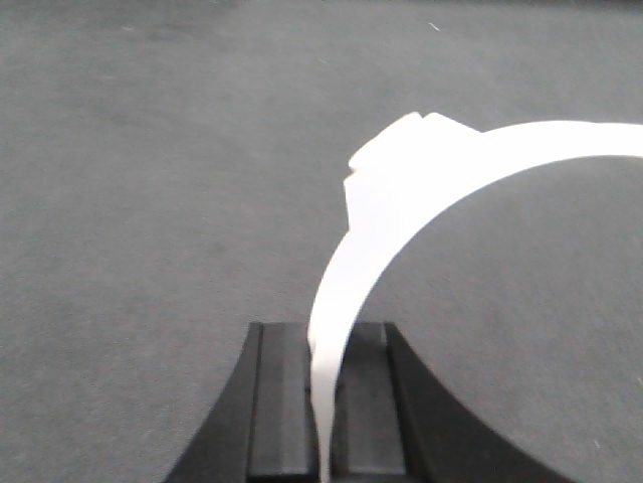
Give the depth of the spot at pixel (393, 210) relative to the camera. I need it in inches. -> 4 in
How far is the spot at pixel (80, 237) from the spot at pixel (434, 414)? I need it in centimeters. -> 40 cm
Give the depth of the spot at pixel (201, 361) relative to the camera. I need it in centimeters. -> 34 cm
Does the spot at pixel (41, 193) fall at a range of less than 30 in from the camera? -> yes
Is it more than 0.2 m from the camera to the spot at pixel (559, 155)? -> no
